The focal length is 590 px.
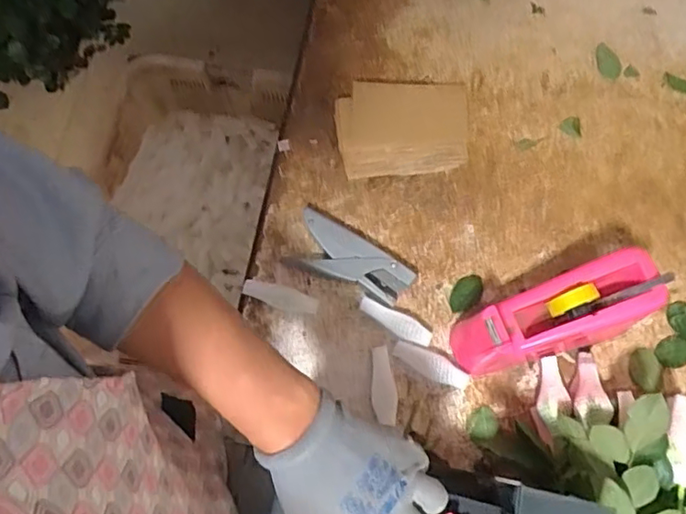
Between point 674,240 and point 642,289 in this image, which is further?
point 674,240

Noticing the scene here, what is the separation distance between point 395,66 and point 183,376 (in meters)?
0.557

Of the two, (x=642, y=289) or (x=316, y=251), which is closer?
(x=642, y=289)

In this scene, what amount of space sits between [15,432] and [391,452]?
26.2 centimetres

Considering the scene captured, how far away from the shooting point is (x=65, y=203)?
1.272ft

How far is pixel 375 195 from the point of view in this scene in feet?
2.335

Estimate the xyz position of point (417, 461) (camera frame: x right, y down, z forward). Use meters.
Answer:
(0.056, 0.154, 0.444)

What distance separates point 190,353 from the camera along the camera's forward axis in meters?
0.403

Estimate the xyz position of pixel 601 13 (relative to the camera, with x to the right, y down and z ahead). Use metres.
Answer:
(0.358, -0.337, 0.816)

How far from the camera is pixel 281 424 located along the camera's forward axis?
0.410 meters

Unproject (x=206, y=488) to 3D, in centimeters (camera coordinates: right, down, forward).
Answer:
(-10.5, 17.9, 45.5)

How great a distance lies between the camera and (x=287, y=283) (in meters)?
0.681

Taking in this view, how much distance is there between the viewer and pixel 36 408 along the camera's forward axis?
0.848 feet

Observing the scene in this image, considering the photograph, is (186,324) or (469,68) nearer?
(186,324)

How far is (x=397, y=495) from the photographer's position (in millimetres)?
411

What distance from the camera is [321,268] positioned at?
0.673 m

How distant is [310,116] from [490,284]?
1.031 ft

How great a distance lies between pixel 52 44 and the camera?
1587 mm

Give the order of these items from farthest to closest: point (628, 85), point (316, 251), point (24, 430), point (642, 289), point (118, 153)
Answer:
point (118, 153), point (628, 85), point (316, 251), point (642, 289), point (24, 430)

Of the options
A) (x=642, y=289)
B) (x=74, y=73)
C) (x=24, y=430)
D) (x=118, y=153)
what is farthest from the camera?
(x=74, y=73)

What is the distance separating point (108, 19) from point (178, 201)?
2.623ft

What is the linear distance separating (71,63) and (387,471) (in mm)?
1696

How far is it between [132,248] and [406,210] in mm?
377
